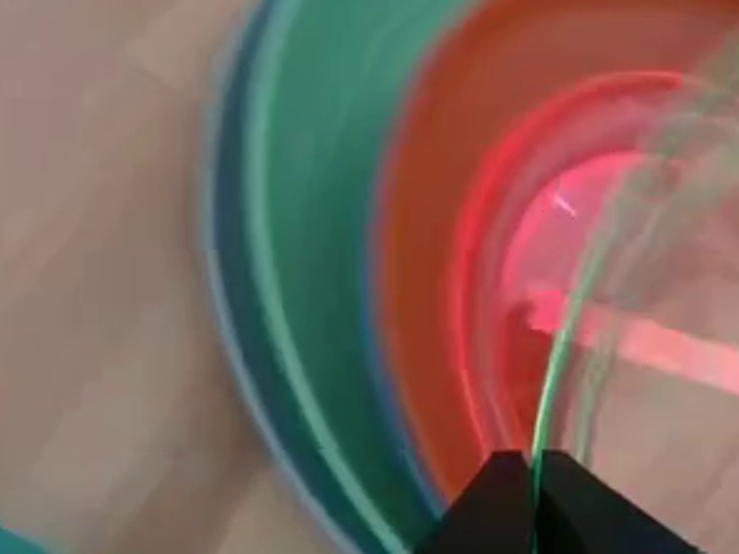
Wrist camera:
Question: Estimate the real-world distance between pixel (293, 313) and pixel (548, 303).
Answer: about 66 mm

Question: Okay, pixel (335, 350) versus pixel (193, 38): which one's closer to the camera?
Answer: pixel (335, 350)

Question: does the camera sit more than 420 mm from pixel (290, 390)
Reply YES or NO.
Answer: NO

